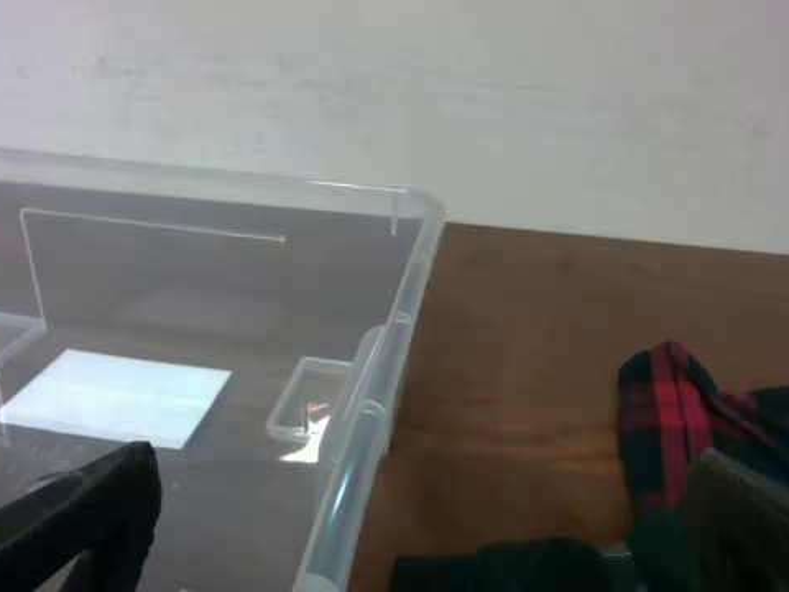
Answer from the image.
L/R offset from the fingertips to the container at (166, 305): left: 18.6 cm
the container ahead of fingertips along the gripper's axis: 27.7 cm
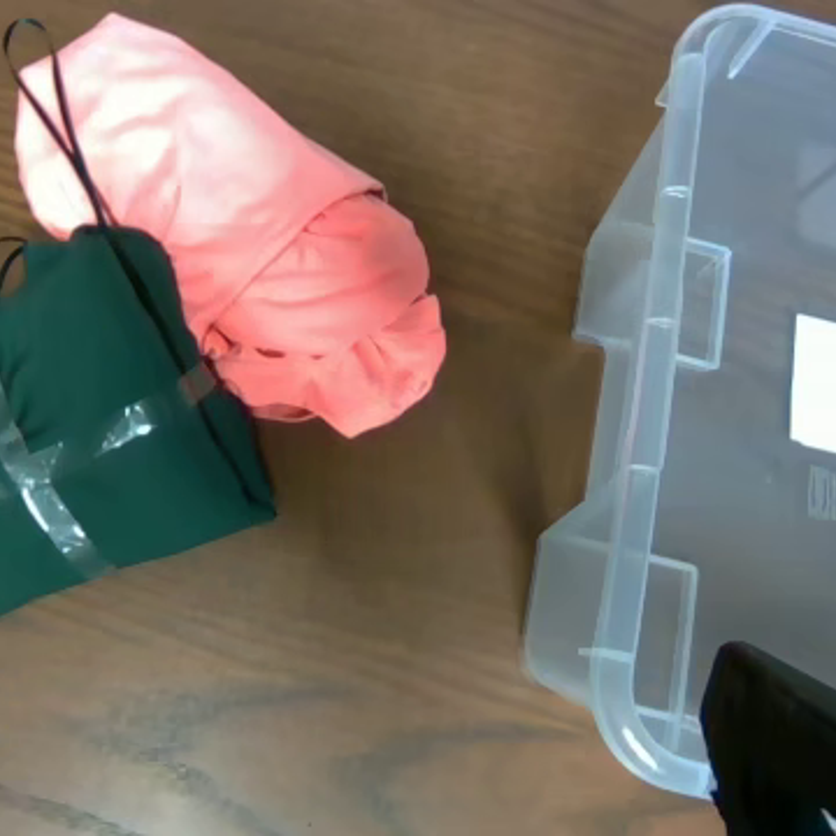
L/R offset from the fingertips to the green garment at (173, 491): left: 6.4 cm
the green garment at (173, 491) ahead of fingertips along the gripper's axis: 19.3 cm
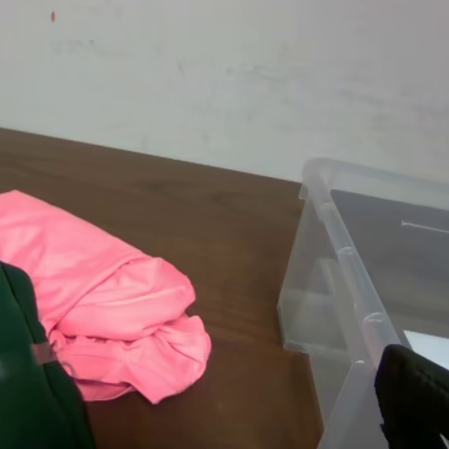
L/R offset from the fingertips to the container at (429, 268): right: 23.2 cm
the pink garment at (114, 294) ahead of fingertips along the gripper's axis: 15.4 cm
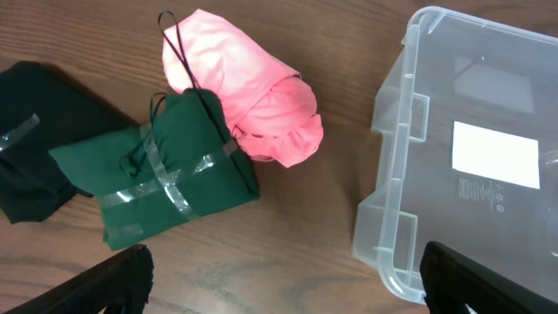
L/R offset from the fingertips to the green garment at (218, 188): left: 6.8 cm
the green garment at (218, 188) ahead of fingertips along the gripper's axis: 19.1 cm
